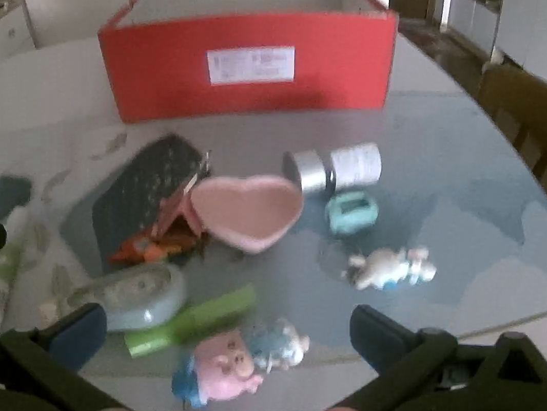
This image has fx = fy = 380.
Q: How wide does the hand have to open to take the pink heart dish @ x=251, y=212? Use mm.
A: 65 mm
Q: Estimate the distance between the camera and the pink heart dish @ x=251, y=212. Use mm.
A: 242 mm
